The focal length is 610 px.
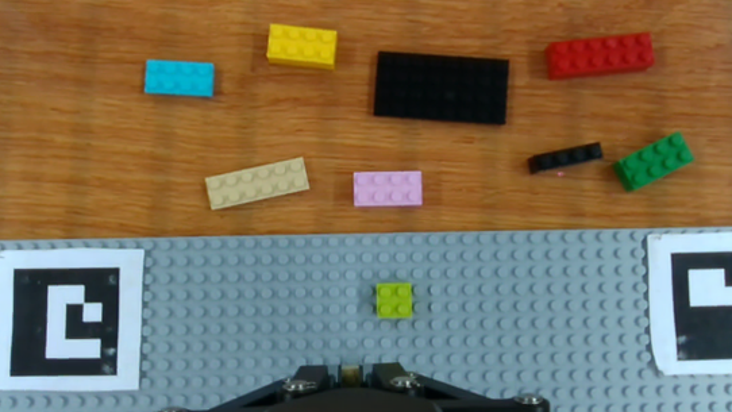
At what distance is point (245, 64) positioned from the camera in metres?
0.303

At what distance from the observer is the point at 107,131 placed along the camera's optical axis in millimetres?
298

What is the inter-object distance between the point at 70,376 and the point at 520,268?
21.6cm

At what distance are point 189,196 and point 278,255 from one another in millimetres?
53

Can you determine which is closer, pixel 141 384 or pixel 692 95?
pixel 141 384

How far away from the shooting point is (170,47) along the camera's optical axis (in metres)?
0.303

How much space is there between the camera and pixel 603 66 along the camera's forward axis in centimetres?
29.3

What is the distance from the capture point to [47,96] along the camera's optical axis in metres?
0.300

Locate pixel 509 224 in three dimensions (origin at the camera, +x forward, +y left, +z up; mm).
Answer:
(295, -69, -9)

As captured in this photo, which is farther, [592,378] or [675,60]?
[675,60]

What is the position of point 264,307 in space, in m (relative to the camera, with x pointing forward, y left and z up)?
(0.286, 0.048, -0.048)

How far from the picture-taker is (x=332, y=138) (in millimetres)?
299

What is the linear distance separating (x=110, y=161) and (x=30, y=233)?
5.1 cm

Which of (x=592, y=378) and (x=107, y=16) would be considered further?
(x=107, y=16)

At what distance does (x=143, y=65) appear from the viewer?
30.2 centimetres

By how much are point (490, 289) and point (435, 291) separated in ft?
0.086

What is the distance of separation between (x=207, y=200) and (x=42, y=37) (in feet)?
0.383

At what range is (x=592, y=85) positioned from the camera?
0.303m

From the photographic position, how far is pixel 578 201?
297mm

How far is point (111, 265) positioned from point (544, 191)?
0.210 meters

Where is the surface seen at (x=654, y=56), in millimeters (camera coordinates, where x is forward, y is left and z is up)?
(296, -137, 71)
